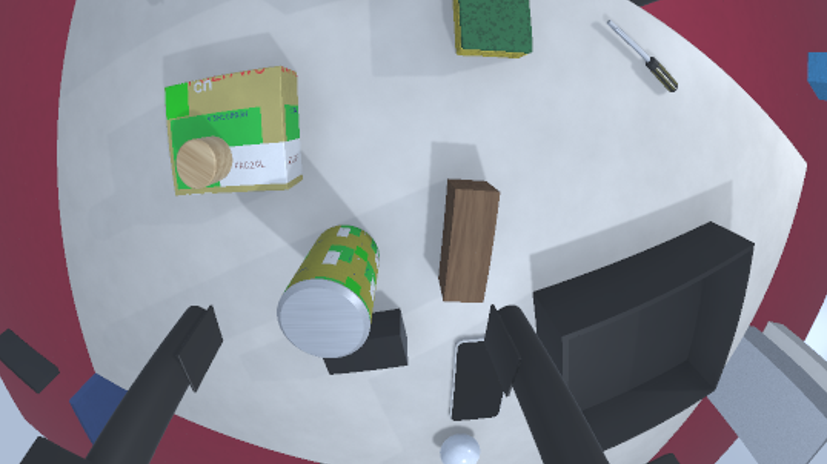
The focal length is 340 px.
Operator: Left or right of the claw is the sponge at (491, 3)?
Robot: right
Operator: How far do the fingertips need to slide left or right to match up with the cylinder at (203, 162) (cm)?
Robot: left: 12.3
Operator: Is the box at (243, 123) to the gripper's left or to its right?
Robot: left
Operator: Would the gripper have to move left or right to meet the phone at (474, 381)?
Robot: right
Operator: how far forward must the claw go to be level with the can at (332, 294)
In cm, please. Digits only.
Robot: 9.0
